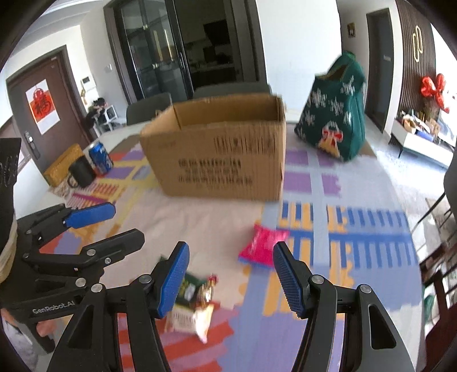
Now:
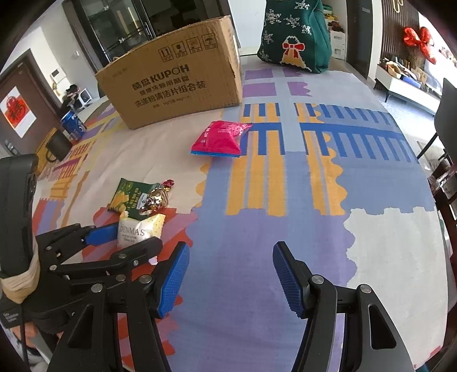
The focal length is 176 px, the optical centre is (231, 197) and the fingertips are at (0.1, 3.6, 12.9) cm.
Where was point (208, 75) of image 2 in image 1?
[258, 174]
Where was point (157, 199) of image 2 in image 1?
[207, 294]
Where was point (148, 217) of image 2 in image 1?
[200, 309]
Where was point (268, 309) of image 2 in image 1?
out of view
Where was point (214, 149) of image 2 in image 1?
[258, 259]
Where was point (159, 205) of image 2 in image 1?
[208, 300]
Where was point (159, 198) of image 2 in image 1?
[208, 294]
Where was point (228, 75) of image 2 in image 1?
[277, 179]
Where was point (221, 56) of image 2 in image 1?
[275, 162]
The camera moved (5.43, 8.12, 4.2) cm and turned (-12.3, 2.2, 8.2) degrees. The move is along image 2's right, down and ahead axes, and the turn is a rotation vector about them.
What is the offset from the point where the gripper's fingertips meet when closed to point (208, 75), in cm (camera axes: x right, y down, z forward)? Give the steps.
Same point in image 1: (258, 174)
Lens distortion: too large to triangulate
Depth by eye ≈ 20.7 cm
Right of the camera ≈ -3.3 cm
Down from the camera ≈ -17.4 cm
Offset = (right, down, depth) − fingertips = (-3.3, -17.4, 20.7) − (0.1, 3.6, 12.9) = (-3.4, -21.0, 7.8) cm
Is that point where the fingertips would close? no
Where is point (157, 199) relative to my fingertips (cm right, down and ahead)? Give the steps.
Same point in image 1: (207, 294)
Lens distortion: significant, but it mostly cancels in the depth
With the camera's turn undone = (207, 294) rotated by (12.3, -2.2, -8.2) degrees = (213, 252)
Disparity in x = 213 − 157 = 56 px
Pixels from centre = 213 − 231 = -18 px
Depth = (focal length × move right − pixels from centre × move ahead) / disparity = (176 × 5.43 − (-18) × 4.2) / 56 = (955.68 − (-75.6)) / 56 = 1031.28 / 56 = 18.4 cm
Right of the camera ≈ -8.2 cm
Down from the camera ≈ 0.2 cm
Offset = (right, down, depth) − fingertips = (-8.2, 0.2, 18.4) − (0.1, 3.6, 12.9) = (-8.3, -3.4, 5.5) cm
Is that point where the fingertips would close? no
